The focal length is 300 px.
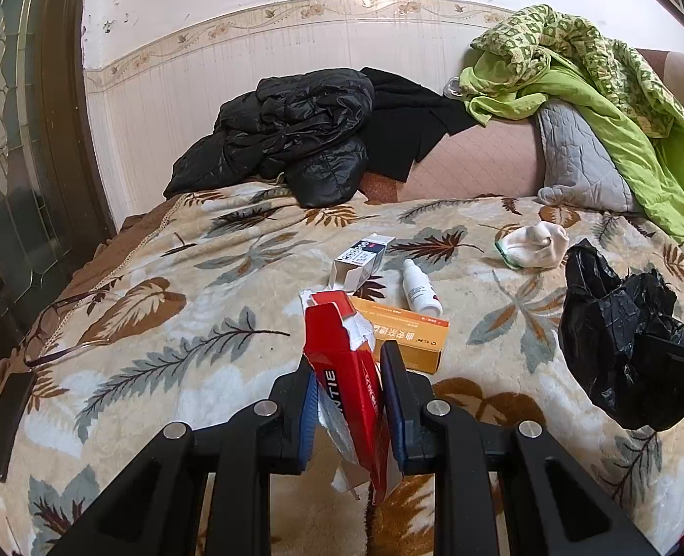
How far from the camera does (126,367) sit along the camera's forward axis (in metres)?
0.24

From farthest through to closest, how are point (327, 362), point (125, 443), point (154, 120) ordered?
point (154, 120) → point (125, 443) → point (327, 362)

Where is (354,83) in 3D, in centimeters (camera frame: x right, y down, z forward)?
(2.5, -43.7, 58.5)

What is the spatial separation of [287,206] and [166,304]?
0.32m

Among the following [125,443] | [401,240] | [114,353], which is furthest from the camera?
[401,240]

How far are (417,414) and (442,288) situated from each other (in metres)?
0.27

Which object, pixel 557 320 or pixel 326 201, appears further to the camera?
pixel 326 201

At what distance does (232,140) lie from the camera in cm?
61.4

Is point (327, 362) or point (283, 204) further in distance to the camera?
point (283, 204)

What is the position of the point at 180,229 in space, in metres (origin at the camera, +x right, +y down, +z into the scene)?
(-0.311, -0.092, 0.522)

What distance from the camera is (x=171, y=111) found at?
0.77 m

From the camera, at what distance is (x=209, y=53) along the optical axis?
68.7 cm

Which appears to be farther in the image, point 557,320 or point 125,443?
point 557,320

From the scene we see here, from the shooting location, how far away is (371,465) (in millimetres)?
92

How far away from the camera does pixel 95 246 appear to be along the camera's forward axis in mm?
789

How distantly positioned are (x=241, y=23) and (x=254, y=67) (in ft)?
0.56

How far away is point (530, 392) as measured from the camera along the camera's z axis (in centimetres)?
19.7

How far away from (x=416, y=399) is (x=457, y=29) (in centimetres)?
107.3

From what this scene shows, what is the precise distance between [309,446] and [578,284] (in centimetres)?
13.7

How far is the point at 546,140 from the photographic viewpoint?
0.57 m

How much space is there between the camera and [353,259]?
1.070 feet

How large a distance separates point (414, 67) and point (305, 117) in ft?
1.50

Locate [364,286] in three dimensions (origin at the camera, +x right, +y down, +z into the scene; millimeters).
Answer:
(26, 9, 347)
